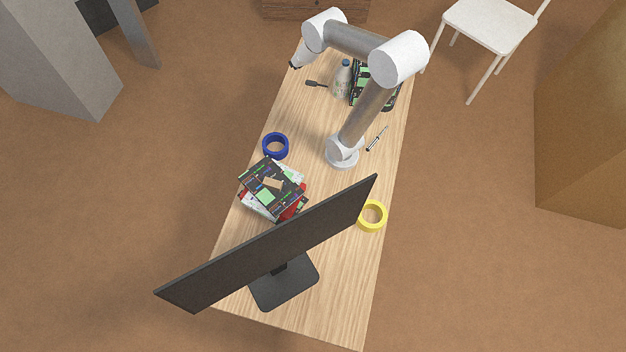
Pixel (104, 290) sits 176 centimetres from the camera.
As for the monitor at pixel (270, 257) and the bottle at pixel (342, 80), the farther away is the bottle.
Taking depth into account, pixel (104, 290) and the monitor at pixel (270, 257) are 126 centimetres apart.
Checking pixel (92, 287) against pixel (489, 222), the farther from the camera turns out to be pixel (489, 222).
Relative to the camera, pixel (330, 29) sits at a depth of 104 centimetres.
The camera sees pixel (551, 297) at a depth of 187 centimetres.
